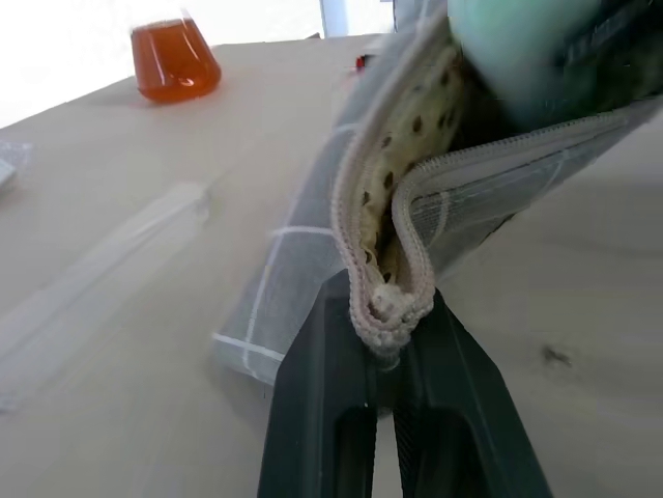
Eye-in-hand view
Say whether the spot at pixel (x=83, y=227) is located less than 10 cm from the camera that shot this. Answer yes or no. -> no
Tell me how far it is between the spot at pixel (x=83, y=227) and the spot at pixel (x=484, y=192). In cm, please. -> 26.0 cm
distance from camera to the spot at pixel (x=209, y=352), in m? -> 0.160 m
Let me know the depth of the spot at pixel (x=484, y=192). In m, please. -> 0.094 m
